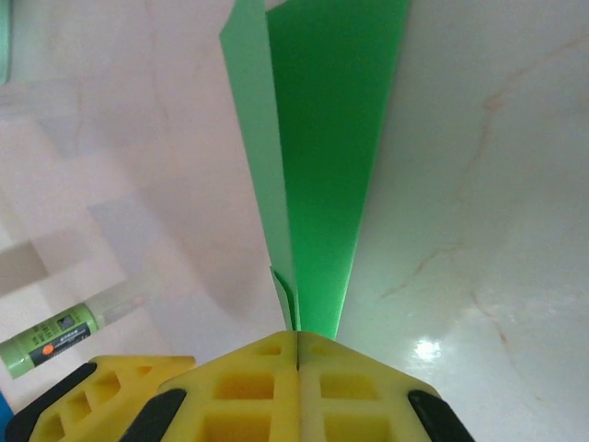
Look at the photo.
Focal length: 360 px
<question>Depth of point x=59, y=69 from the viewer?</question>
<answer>About 26.9cm</answer>
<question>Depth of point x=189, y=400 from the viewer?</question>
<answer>About 6.1cm</answer>
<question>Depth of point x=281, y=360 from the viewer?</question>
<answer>About 7.5cm</answer>
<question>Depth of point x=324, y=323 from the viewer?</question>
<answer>About 15.6cm</answer>
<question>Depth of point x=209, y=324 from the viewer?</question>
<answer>About 26.5cm</answer>
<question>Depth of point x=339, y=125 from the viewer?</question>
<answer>About 12.4cm</answer>
